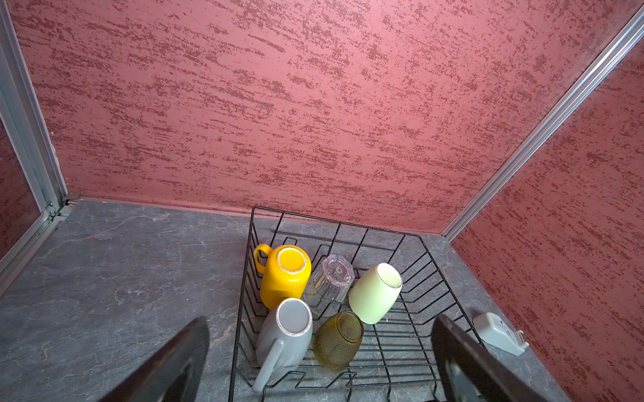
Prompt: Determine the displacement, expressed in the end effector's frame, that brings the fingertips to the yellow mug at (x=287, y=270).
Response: 0.054 meters to the left; 0.180 meters down; 0.224 meters forward

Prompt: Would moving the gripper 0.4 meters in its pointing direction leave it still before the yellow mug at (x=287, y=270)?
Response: No

